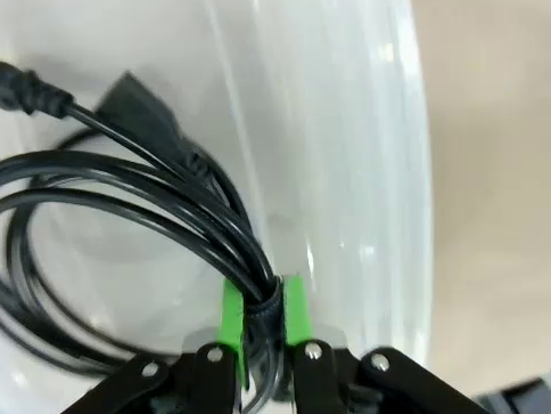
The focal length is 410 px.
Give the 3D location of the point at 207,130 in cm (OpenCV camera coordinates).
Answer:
(-3.4, -3.8, 20.3)

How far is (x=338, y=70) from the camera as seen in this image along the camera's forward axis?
0.21 m

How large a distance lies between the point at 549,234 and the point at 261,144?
235 mm

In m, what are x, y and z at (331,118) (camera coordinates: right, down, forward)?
(0.030, -0.047, 0.216)

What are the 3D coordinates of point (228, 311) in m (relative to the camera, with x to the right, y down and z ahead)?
(-0.015, 0.033, 0.126)

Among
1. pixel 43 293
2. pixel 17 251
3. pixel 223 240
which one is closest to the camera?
pixel 223 240

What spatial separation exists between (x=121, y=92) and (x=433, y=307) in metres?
0.25

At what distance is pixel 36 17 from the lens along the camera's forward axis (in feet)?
0.54

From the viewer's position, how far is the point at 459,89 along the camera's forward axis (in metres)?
0.22

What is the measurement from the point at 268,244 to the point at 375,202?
6.8cm

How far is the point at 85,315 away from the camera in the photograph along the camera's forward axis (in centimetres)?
23.5

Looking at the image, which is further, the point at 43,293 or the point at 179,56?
the point at 43,293

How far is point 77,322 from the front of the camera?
0.759ft

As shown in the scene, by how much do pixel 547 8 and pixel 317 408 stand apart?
261mm

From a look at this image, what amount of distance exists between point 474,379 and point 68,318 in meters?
0.34

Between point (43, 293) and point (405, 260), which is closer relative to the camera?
point (43, 293)

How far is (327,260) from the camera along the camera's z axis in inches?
9.95

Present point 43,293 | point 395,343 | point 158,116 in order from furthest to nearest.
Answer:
point 395,343, point 43,293, point 158,116

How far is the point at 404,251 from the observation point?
10.15 inches

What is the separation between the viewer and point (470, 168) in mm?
239

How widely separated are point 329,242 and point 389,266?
0.156ft

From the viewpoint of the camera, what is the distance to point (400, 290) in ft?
0.89

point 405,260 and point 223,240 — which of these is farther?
point 405,260
